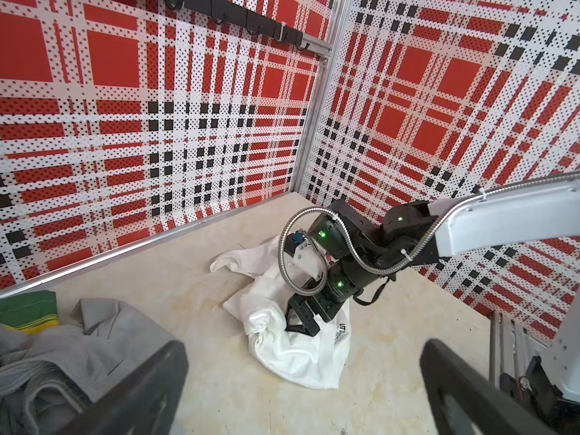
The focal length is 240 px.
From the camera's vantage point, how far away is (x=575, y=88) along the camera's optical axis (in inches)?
18.22

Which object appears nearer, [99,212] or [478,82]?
[99,212]

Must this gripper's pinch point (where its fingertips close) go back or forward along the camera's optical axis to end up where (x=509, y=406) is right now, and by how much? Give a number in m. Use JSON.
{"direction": "back", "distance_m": 0.035}

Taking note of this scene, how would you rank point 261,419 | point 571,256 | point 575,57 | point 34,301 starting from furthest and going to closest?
1. point 571,256
2. point 575,57
3. point 34,301
4. point 261,419

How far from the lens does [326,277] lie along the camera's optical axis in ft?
1.265

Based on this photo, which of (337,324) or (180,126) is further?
(180,126)

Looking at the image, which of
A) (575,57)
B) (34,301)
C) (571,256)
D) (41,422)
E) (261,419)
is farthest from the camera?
(571,256)

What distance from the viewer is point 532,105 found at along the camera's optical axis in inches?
20.02

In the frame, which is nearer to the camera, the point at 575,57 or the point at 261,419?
the point at 261,419

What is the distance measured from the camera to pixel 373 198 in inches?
31.43

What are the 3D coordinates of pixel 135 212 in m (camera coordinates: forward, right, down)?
(0.574, -0.350, -0.011)

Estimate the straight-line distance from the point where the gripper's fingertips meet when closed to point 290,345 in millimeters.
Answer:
361

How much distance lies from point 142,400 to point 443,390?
0.307ft

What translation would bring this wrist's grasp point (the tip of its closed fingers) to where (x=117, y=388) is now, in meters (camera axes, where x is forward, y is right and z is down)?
(-0.023, -0.053, -0.005)

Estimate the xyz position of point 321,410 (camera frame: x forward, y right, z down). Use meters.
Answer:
(0.382, 0.050, 0.283)

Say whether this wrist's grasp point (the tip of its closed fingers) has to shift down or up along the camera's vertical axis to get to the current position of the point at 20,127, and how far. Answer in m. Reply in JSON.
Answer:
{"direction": "up", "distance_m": 0.171}

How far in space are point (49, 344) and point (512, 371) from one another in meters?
0.807

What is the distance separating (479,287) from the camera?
0.679 meters

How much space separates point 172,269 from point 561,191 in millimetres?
621

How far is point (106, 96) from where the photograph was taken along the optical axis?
0.421 m

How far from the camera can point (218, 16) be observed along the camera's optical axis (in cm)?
44.0

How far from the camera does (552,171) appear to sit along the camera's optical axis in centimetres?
51.6

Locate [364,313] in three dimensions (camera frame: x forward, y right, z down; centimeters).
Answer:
(54.9, 17.0, 20.5)

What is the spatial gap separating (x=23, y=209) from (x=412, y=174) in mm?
853

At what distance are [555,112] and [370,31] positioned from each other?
47.9cm

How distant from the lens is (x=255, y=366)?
41.3 cm

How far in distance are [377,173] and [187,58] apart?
581 millimetres
